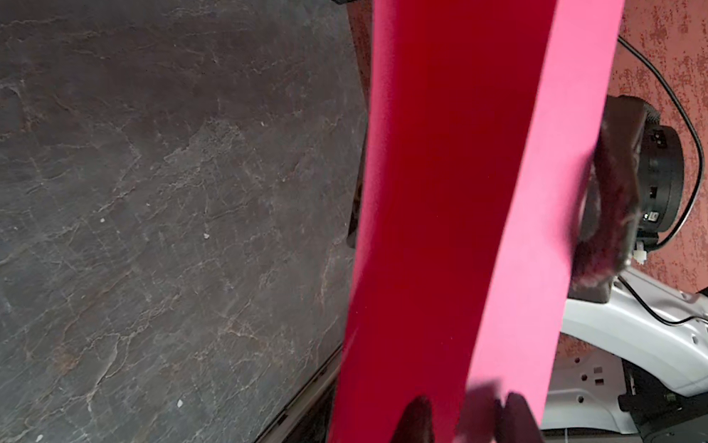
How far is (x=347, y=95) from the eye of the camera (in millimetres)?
737

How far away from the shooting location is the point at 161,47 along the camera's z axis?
1.468 ft

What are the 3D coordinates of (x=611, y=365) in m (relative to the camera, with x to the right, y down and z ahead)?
(0.230, 0.123, 0.411)

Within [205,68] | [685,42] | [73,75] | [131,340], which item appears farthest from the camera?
[685,42]

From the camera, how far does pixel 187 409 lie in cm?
44.7

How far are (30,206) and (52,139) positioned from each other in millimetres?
43

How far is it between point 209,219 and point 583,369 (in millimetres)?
362

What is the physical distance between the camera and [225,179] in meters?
0.501

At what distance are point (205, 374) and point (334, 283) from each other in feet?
0.727

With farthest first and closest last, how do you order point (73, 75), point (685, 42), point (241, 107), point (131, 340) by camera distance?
1. point (685, 42)
2. point (241, 107)
3. point (131, 340)
4. point (73, 75)

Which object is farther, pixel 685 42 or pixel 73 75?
pixel 685 42

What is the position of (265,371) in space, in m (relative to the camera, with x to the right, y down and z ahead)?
(-0.079, 0.134, 0.532)

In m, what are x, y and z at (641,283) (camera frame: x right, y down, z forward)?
(0.207, 0.045, 0.321)

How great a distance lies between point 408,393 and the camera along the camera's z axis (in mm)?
97

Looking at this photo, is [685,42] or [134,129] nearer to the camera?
[134,129]

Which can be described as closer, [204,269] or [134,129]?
[134,129]

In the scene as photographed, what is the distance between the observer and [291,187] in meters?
0.595

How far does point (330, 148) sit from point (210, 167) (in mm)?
223

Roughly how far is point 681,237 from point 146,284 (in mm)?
705

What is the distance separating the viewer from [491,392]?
9.6cm

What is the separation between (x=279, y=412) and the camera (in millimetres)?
543

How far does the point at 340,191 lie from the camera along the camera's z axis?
695 mm

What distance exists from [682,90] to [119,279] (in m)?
0.718
